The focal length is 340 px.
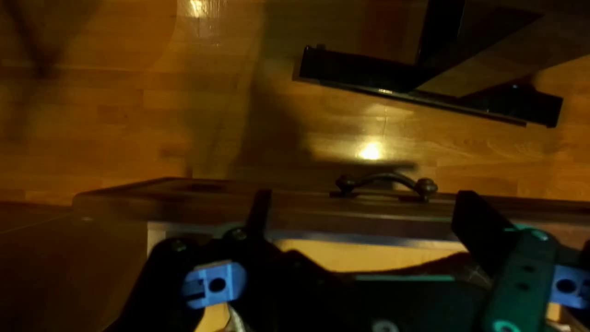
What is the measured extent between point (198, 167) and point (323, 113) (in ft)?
1.251

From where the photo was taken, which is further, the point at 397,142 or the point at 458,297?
the point at 397,142

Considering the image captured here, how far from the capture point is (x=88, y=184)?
3.239 feet

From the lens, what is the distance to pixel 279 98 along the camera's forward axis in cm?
92.6

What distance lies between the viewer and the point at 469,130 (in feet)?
2.918

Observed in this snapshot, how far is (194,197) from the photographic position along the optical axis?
0.270 m

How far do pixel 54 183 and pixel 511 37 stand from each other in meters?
1.150

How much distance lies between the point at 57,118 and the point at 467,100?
3.654 feet

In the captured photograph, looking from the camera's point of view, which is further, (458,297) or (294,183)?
(294,183)

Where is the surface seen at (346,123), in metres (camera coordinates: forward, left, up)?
(0.914, -0.133, 0.118)

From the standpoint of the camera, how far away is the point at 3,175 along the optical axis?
1.004 metres

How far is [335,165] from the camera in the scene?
3.029 ft

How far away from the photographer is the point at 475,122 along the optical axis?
2.910 feet

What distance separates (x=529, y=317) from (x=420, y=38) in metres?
0.892

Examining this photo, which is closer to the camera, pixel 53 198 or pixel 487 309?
pixel 487 309

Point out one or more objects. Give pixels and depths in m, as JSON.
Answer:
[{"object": "dark leg", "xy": [415, 83], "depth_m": 0.734}]

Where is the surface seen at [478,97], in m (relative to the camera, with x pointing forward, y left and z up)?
(0.797, -0.427, 0.165)

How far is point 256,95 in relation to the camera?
0.931 m
